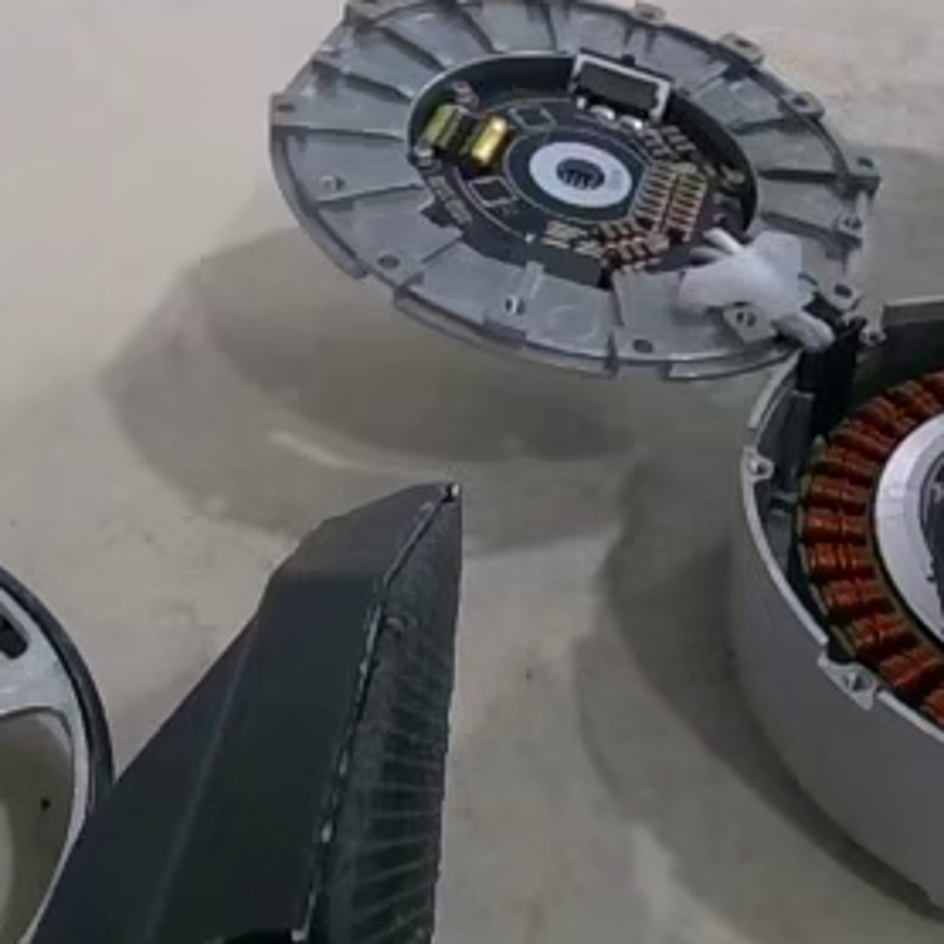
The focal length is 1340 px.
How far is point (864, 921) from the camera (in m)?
0.145
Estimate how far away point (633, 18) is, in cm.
21.5
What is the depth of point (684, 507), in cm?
19.4
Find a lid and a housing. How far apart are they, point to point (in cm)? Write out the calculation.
Lid: at (565, 178), depth ≈ 19.1 cm
Housing: at (847, 741), depth ≈ 13.8 cm
Gap in the image plane ≈ 7.4 cm
Depth gap = 19.1 - 13.8 = 5.3 cm
Total distance = sqrt(gap in the image plane^2 + depth gap^2) = sqrt(7.4^2 + 5.3^2) = 9.1 cm
